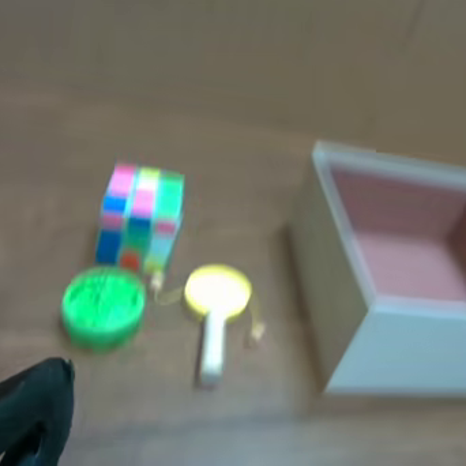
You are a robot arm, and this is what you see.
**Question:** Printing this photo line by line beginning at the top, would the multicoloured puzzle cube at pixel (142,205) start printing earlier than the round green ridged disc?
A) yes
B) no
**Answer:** A

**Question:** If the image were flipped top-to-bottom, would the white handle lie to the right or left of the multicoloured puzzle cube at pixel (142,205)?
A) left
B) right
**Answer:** B

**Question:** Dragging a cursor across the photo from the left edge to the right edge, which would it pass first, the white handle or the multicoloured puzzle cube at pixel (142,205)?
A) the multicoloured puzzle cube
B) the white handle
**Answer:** A

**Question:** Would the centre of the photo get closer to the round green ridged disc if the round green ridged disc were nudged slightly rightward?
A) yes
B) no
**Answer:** A

